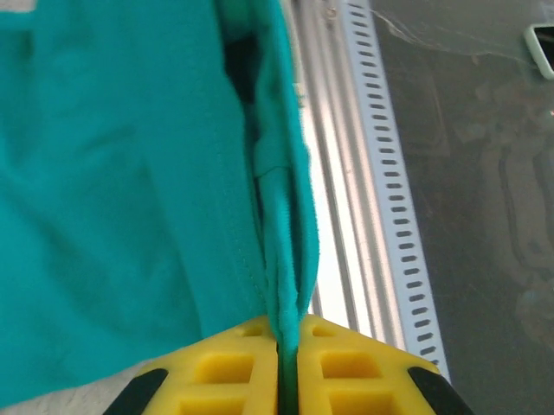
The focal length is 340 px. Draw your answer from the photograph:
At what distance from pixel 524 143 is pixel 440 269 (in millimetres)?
220

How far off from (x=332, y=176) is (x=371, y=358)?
0.216 meters

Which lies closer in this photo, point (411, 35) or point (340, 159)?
point (340, 159)

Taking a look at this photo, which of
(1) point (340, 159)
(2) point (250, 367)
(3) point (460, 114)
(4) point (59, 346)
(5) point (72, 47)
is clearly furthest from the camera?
(3) point (460, 114)

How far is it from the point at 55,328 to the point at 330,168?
0.209 m

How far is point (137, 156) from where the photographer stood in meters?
0.192

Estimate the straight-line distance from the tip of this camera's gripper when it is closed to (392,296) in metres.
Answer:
0.205

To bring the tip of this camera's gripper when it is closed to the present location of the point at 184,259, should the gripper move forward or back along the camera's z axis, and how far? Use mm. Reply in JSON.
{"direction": "forward", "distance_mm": 96}

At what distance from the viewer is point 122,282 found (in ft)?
0.602

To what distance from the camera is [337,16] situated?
0.317 metres

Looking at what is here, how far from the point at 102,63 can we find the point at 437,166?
0.292 meters

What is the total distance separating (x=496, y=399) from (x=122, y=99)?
37.6 centimetres

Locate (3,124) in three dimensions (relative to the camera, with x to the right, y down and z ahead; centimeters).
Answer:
(-14.7, -4.4, 17.8)

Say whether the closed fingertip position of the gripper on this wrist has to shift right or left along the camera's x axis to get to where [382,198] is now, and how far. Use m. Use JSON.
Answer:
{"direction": "right", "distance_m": 0.086}

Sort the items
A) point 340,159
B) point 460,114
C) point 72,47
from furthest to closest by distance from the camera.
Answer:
1. point 460,114
2. point 340,159
3. point 72,47

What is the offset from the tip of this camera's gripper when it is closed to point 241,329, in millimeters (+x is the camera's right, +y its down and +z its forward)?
(-11, -6, -12)

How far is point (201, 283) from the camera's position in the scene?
184 millimetres

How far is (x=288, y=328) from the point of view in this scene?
0.072 metres

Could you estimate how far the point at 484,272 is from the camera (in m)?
0.324

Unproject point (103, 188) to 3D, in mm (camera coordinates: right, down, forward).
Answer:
(-100, -11, 189)

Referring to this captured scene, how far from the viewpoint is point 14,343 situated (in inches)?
6.39

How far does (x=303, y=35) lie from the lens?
29.4 cm

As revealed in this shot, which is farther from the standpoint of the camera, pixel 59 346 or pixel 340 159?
pixel 340 159

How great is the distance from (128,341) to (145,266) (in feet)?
0.132

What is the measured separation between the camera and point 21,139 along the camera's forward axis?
18.0 cm

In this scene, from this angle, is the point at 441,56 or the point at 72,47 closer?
the point at 72,47

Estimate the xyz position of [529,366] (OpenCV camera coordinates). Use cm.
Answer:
(23.7, 15.1, 32.1)
